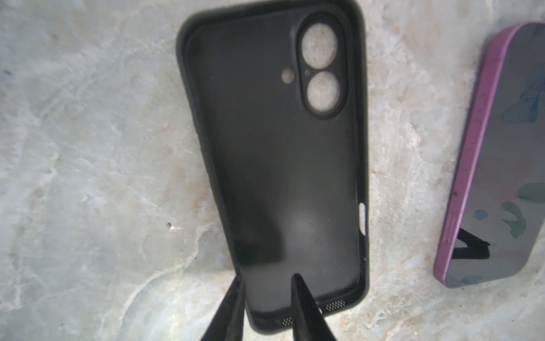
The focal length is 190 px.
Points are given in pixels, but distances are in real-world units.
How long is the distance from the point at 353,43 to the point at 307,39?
0.070 ft

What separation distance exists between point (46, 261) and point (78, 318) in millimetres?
34

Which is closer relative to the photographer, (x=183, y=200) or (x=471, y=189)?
(x=183, y=200)

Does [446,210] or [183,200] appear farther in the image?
[446,210]

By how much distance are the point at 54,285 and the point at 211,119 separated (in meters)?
0.107

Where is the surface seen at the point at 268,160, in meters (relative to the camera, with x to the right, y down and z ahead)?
(0.000, -0.007, 0.095)

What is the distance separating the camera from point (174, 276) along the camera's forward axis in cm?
10.1

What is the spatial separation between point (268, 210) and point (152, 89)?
7.4 cm

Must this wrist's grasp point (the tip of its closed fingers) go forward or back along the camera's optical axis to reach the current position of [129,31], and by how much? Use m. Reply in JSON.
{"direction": "back", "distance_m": 0.021}

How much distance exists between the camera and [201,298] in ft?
0.351

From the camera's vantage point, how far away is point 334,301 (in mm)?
121

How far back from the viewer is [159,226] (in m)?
0.093

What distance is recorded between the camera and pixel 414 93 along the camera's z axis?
9.9 centimetres

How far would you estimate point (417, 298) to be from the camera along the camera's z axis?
13.8cm

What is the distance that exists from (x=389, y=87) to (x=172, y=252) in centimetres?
13.6

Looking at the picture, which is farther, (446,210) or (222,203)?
(446,210)

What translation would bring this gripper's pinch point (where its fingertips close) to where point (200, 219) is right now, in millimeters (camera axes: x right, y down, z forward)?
(-33, -30, 2)

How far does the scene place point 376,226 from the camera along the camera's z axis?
116 mm

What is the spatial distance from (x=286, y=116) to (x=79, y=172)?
9.4cm

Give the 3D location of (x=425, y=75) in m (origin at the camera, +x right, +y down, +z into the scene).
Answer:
(0.081, -0.048, 0.098)

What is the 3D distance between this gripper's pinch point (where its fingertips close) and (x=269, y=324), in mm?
38

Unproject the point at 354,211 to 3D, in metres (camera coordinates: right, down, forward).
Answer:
(0.051, 0.020, 0.110)

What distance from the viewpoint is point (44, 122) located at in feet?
0.248

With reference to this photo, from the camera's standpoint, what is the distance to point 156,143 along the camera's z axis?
0.084 metres

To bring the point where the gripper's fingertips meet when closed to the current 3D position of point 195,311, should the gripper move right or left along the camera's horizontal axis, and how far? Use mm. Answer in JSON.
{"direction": "left", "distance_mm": 40}
